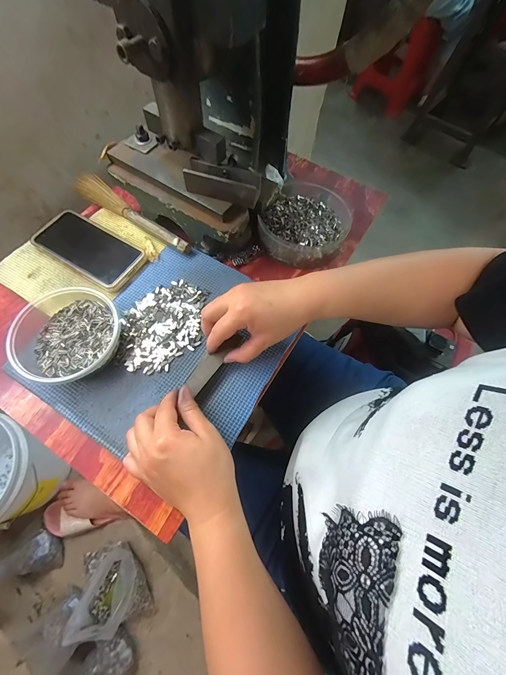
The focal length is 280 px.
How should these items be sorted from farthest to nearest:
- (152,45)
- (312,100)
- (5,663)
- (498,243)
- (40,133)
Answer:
(498,243), (312,100), (5,663), (40,133), (152,45)

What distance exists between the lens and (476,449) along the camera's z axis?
0.603 ft

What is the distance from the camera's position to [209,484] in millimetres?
246

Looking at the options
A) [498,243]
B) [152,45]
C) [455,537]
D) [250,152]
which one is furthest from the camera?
[498,243]

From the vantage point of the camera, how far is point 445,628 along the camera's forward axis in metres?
0.142

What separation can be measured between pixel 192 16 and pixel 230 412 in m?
0.361

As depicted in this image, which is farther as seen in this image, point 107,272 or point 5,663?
point 5,663

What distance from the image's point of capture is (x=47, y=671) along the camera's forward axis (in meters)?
0.604

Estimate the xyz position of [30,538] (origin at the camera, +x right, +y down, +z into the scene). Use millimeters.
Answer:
(-599, 542, 762)

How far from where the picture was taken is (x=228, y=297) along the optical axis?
0.296 m

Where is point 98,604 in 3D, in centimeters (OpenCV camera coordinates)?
(-40.0, 68.9, 73.0)

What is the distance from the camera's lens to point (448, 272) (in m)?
0.310

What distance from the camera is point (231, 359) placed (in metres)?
0.329

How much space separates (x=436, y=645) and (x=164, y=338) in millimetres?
329

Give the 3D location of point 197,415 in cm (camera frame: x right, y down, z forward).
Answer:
(-5.7, 7.9, 28.7)

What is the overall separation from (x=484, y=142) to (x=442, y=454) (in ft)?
8.627

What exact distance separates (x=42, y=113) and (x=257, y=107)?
370mm

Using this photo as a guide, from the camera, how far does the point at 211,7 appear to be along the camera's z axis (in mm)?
220

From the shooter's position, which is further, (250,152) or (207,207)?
(250,152)

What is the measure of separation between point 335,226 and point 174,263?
256 mm

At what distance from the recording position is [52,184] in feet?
1.743

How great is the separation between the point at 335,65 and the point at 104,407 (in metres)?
0.532

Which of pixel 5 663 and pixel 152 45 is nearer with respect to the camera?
pixel 152 45
